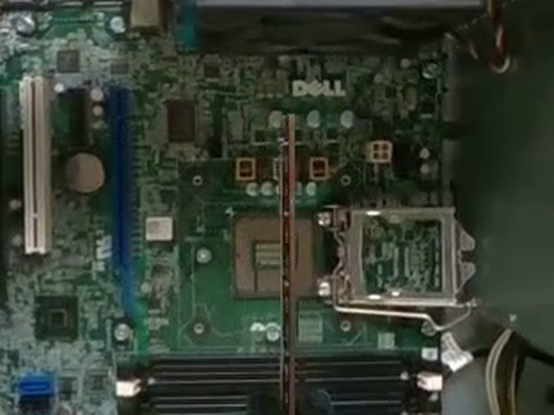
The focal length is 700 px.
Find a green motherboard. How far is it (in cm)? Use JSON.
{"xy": [125, 282], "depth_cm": 35.6}
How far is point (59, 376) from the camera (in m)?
0.358
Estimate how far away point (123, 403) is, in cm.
34.3
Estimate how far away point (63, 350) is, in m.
0.358
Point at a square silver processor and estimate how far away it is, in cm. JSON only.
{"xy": [402, 261], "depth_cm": 36.0}
